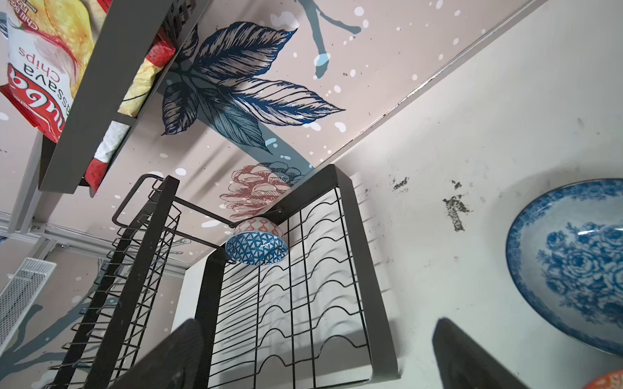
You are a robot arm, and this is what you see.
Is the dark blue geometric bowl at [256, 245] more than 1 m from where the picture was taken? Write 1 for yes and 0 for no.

0

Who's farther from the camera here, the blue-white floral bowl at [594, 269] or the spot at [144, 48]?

The spot at [144, 48].

